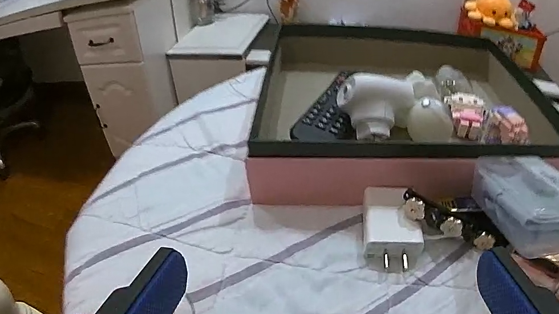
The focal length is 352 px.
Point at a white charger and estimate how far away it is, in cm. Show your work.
Pixel: (389, 230)
Edges: (362, 229), (422, 229)
Apparent span = 422 - 362 = 60 px
Actual span ≈ 4.0 cm
Distance = focal length * actual span / apparent span = 352 * 4.0 / 60 = 23.5 cm
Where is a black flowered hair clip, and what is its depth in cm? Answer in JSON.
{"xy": [443, 219], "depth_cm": 23.6}
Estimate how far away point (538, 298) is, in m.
0.074
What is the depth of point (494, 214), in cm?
19.5
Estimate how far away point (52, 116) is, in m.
1.542
